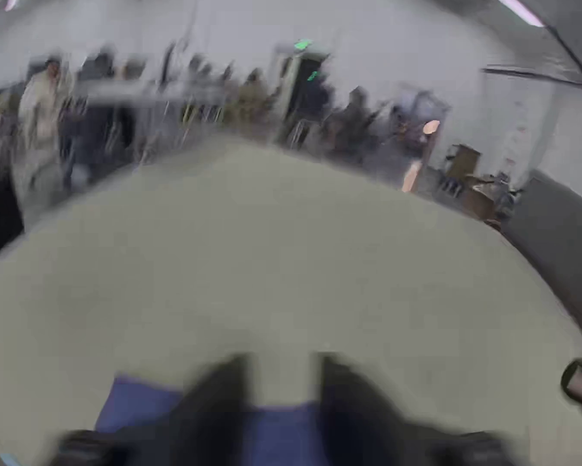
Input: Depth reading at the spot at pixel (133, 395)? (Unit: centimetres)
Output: The spot at pixel (133, 395) sits about 21.5 centimeters away.
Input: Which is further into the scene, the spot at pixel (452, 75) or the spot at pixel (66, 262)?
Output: The spot at pixel (452, 75), by depth.
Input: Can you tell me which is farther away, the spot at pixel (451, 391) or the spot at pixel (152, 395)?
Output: The farther one is the spot at pixel (451, 391).
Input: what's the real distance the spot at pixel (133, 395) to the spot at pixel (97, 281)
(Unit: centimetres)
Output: Around 22.7 centimeters, point to point.
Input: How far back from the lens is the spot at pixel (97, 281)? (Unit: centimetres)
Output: I'd estimate 34.1 centimeters.
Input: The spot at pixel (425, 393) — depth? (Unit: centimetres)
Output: It's 29.9 centimeters away.
